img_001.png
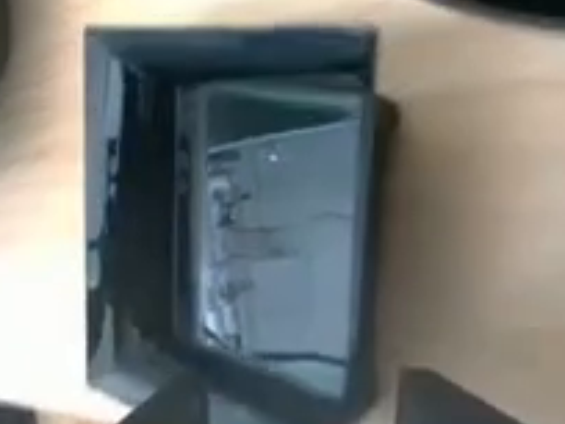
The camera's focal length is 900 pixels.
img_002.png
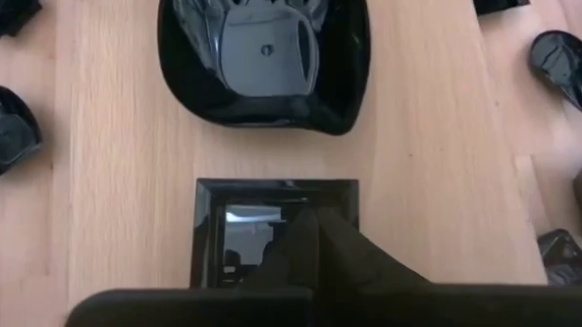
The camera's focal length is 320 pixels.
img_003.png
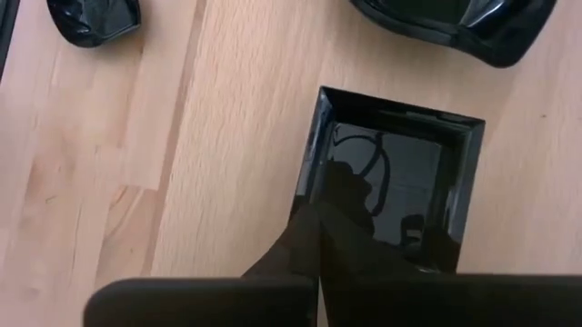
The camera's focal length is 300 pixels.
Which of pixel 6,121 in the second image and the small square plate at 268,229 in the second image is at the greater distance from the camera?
Pixel 6,121 in the second image, by depth.
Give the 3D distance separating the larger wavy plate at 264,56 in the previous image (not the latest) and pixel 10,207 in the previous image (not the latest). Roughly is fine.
The distance is about 0.32 m.
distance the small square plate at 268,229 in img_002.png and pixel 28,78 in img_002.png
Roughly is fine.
That's roughly 0.34 m.
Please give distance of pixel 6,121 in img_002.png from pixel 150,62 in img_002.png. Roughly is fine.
I'd say 0.24 m.
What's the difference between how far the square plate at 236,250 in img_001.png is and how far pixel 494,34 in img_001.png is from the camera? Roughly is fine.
Depth difference is 0.03 m.
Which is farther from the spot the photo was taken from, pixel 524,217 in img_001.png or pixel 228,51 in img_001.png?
Pixel 228,51 in img_001.png is further away.
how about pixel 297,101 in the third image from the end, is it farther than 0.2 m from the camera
no
